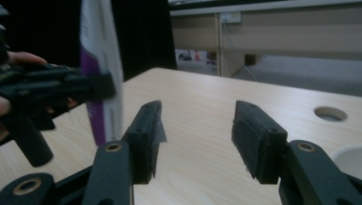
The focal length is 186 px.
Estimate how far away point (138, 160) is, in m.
0.073
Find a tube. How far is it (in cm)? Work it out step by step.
Pixel: (100, 67)
Endpoints: (83, 73), (122, 68)
Apparent size = sqrt((122 - 83)^2 + (73 - 68)^2) = 39 px
Physical size ≈ 3.4 cm
Depth = focal length * physical size / apparent size = 186 * 3.4 / 39 = 16.2 cm
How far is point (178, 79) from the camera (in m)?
0.570
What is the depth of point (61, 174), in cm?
31.0
